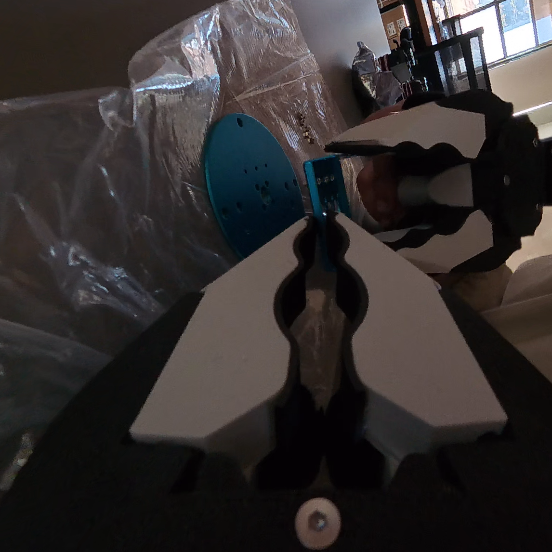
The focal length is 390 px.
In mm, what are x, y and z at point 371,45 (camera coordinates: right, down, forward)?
(130, -307, 483)

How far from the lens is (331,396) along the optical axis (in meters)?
0.216

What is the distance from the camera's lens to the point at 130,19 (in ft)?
0.451

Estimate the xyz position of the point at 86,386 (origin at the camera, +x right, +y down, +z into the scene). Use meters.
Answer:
(-0.034, 0.020, 0.079)

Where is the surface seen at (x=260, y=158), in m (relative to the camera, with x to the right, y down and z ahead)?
(-0.005, -0.059, 0.192)

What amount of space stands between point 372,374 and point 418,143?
0.446 ft

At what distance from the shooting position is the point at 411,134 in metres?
0.168

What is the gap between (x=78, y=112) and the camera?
0.378 ft

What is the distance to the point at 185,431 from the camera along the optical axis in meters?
0.069

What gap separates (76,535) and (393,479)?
0.144 ft

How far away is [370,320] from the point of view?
0.086 metres

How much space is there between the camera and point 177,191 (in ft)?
0.468

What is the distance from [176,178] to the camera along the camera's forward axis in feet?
0.469

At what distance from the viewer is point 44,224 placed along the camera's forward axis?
0.338ft
